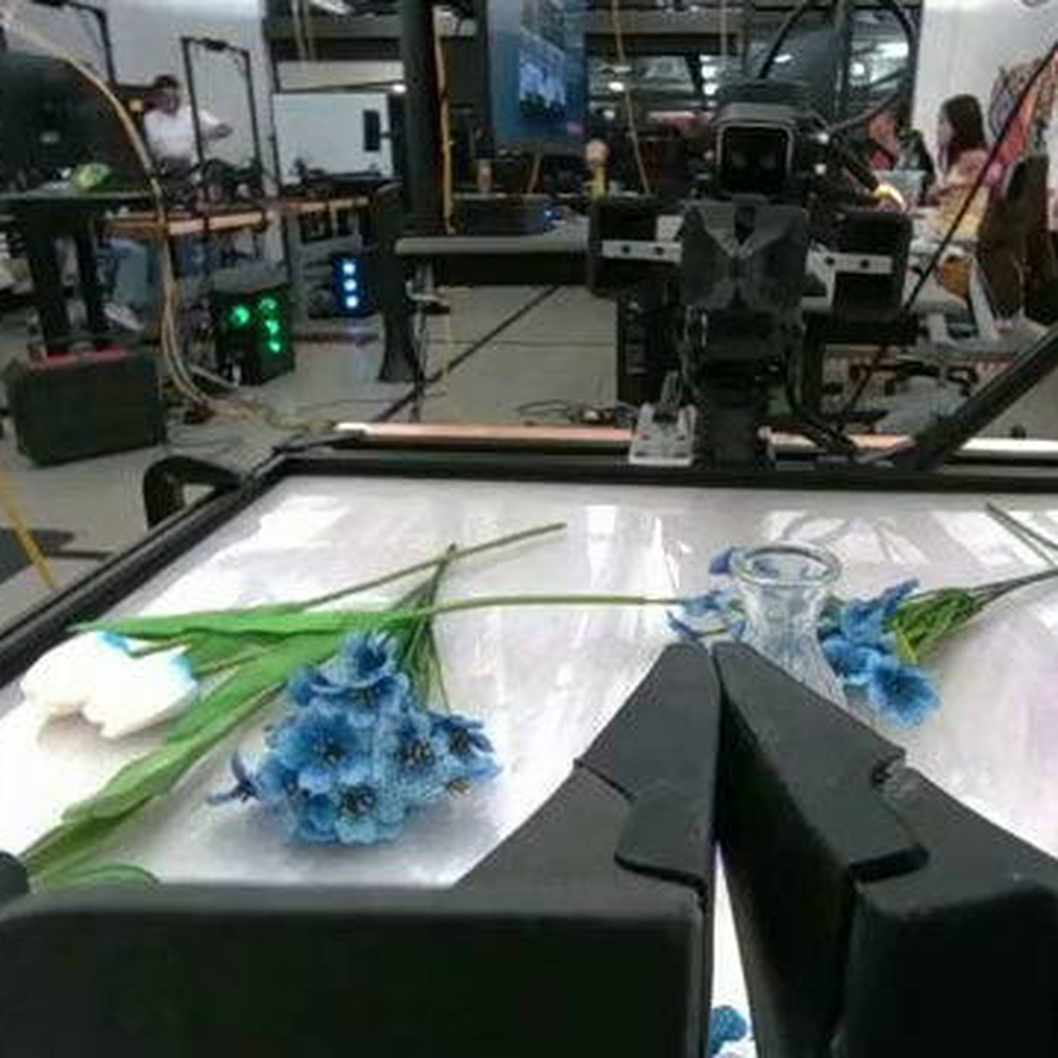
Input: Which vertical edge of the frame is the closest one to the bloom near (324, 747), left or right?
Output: left
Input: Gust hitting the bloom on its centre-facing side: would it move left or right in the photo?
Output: left
